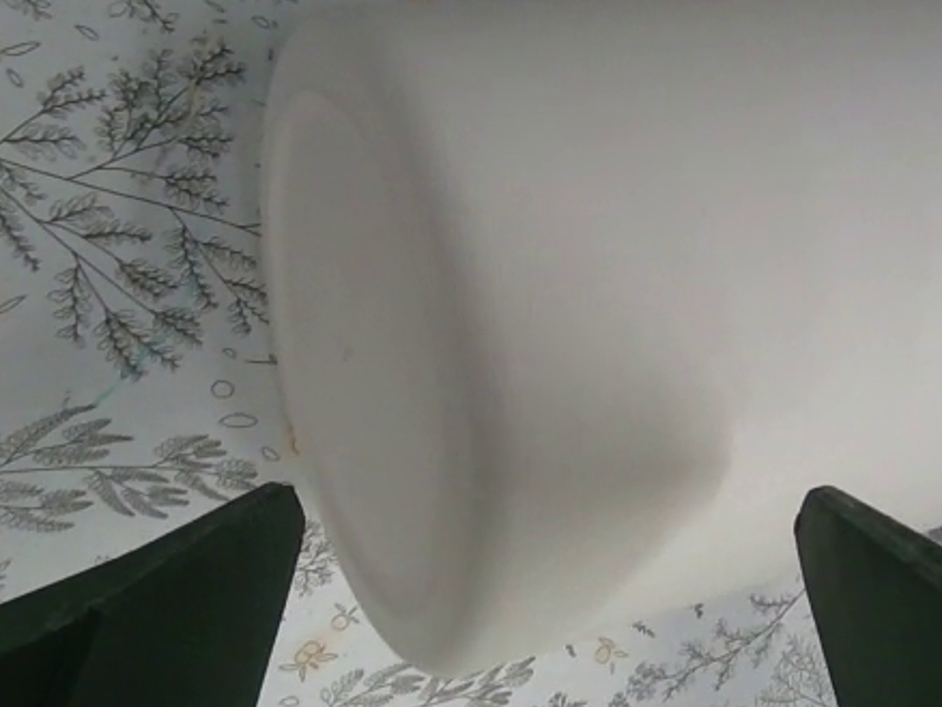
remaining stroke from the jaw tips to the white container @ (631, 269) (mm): 36
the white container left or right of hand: right
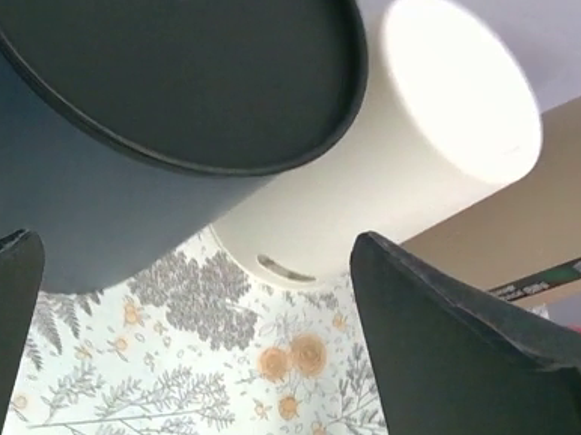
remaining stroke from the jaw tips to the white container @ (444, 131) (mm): 184
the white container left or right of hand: right
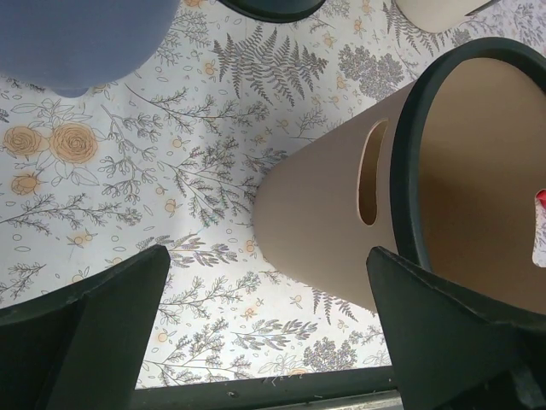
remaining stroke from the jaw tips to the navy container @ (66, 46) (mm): 140
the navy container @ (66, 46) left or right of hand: left
